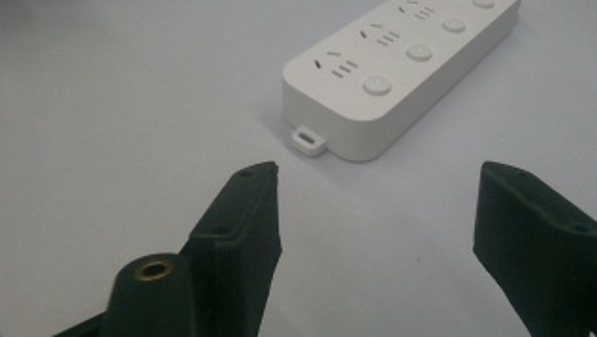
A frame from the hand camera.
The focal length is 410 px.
Distance between the surface at [434, 44] and the surface at [215, 76] please
(in cm) Reply in plain English.
It's about 14.1 centimetres.
How far away does the surface at [127, 4] sit from the point where this was shot in cm? Reply in plain English.
Approximately 33.3 centimetres.
How much depth separates the surface at [57, 290] from the surface at [451, 21] in cm? Reply in plain English.
My estimate is 7.6 centimetres.
Give me the range from the camera to the surface at [85, 70]. (in cm) Reply in plain English.
Around 27.8 centimetres.
Which is closer to where the photo was taken from, the surface at [215, 76] or the surface at [298, 110]? Reply in plain English.
Looks like the surface at [298, 110].
Find the distance between the surface at [434, 44] and the camera. (in cm) Reply in plain English.
It's about 24.2 centimetres away.
